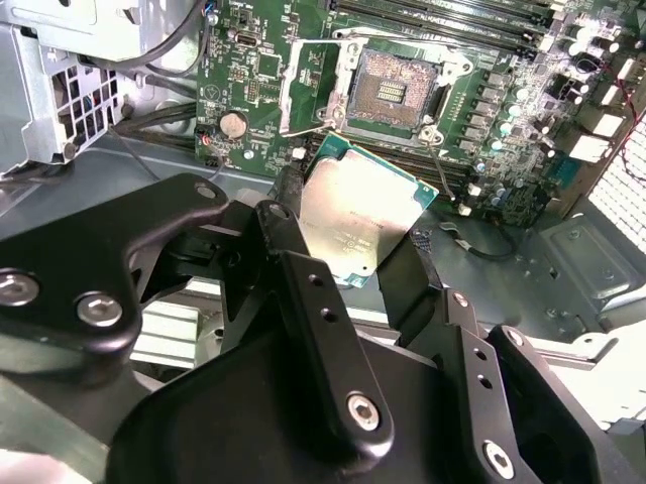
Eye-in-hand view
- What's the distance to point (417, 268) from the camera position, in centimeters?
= 13.8
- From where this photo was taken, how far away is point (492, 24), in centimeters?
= 26.8
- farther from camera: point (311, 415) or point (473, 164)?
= point (473, 164)
